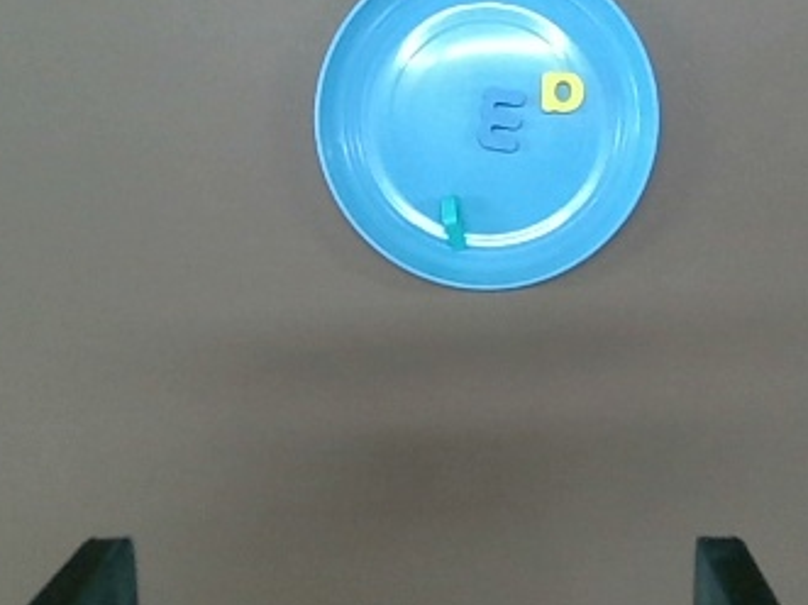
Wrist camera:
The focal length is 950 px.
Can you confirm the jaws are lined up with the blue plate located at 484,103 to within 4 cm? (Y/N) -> N
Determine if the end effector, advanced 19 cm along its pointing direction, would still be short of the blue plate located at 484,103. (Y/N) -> Y
